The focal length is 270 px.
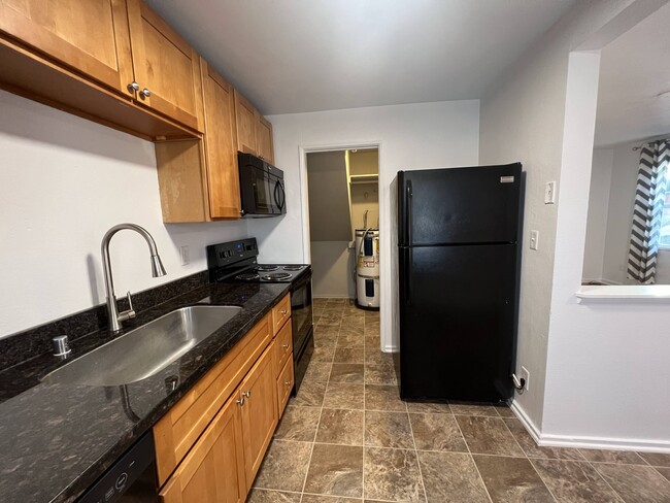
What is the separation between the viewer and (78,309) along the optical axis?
1106 millimetres

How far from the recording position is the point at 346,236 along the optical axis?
4238 mm

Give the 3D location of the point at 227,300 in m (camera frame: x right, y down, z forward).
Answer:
(-0.61, 0.28, 1.53)

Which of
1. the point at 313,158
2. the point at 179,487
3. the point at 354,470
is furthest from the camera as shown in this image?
the point at 313,158

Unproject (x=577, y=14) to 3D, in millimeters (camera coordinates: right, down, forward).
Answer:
(1136, -1107, 1259)

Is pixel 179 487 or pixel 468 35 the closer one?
pixel 179 487

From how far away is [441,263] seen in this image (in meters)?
1.75

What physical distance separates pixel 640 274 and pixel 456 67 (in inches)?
188

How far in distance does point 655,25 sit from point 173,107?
8.26 ft

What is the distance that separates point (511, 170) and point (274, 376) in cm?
189

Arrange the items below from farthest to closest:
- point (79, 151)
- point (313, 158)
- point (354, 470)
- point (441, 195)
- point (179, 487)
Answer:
point (313, 158) > point (441, 195) > point (354, 470) > point (79, 151) > point (179, 487)

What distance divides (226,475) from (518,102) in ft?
8.29

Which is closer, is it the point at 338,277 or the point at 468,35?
the point at 468,35

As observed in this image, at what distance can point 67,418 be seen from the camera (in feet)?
2.07

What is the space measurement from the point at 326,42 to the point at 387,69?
1.65 feet

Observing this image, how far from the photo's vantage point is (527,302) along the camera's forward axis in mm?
1684

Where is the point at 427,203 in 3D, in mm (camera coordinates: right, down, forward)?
(592, -308, 1726)

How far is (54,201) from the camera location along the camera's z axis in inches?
41.0

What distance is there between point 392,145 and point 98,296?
2.32m

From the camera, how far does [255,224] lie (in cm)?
271

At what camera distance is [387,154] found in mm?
2463

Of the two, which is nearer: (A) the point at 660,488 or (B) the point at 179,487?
(B) the point at 179,487

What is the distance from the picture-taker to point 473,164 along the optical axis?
7.83 feet
